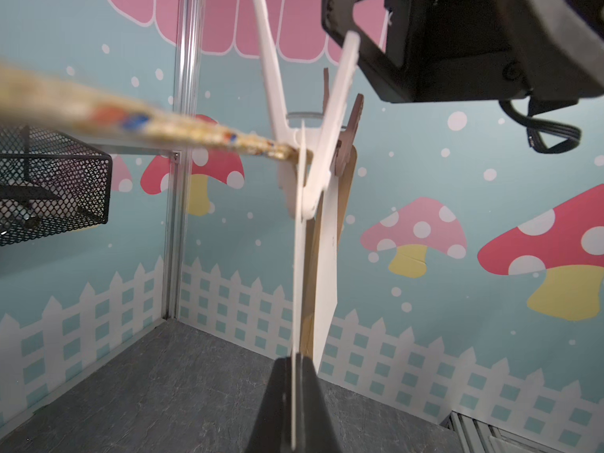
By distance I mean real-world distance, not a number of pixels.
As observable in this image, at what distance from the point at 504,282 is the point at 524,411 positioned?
0.265 m

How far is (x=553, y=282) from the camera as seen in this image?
0.508m

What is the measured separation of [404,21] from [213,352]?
0.665 metres

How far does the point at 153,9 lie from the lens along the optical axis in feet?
1.642

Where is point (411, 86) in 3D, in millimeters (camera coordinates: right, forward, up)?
(62, 152, 74)

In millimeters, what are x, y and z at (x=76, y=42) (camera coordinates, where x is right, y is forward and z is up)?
(-352, 393, 269)

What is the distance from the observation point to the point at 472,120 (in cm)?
48.8

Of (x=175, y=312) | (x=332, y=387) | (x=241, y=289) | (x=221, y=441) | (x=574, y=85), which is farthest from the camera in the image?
(x=175, y=312)

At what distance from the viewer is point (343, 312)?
62.3cm

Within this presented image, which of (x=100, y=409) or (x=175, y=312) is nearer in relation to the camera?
(x=100, y=409)

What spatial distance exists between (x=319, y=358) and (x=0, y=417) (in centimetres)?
56.2

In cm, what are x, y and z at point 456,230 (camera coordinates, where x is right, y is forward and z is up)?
(30.0, 53.0, -0.6)

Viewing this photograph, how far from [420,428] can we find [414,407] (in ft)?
0.262

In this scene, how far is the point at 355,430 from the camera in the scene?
0.512 metres

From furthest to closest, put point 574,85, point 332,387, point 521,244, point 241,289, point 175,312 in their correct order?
point 175,312
point 241,289
point 332,387
point 521,244
point 574,85

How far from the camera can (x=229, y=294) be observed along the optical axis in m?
0.695

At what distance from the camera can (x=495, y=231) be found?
51.4cm

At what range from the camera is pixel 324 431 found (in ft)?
0.220

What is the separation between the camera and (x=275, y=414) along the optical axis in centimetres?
6.6

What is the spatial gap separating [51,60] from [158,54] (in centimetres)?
21.0

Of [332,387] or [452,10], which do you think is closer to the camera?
[452,10]

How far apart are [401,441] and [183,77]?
0.837 metres

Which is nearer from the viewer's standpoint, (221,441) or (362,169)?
(221,441)
